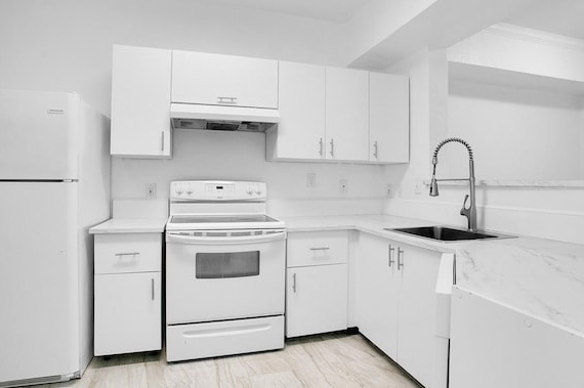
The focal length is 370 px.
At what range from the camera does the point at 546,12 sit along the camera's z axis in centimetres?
263

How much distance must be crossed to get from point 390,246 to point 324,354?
80 centimetres

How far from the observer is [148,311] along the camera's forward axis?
2188 mm

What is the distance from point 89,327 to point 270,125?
1.71 m

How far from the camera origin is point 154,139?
241cm

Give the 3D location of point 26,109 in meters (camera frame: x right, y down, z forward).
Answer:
(-1.33, -0.43, 1.89)

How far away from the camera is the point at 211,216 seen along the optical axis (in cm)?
273

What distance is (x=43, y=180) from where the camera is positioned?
1.92 metres

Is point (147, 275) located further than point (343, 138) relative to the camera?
No

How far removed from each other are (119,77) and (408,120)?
2.07 metres

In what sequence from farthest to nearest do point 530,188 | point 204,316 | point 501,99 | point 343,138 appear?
1. point 501,99
2. point 343,138
3. point 204,316
4. point 530,188

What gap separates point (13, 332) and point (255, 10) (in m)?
2.65

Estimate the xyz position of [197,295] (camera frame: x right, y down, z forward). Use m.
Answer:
(-0.56, 0.60, 2.20)

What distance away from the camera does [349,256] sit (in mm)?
2511

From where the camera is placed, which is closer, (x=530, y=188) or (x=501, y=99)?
(x=530, y=188)

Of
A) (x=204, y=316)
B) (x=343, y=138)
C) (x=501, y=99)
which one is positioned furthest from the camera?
(x=501, y=99)

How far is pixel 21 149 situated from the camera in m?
1.88

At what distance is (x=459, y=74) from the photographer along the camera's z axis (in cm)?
309

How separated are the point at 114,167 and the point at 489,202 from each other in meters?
2.49

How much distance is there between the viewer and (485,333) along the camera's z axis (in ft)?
2.35

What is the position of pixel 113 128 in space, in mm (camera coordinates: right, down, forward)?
(-1125, -415, 2352)

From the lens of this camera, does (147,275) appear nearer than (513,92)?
Yes

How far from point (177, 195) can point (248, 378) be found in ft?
4.34
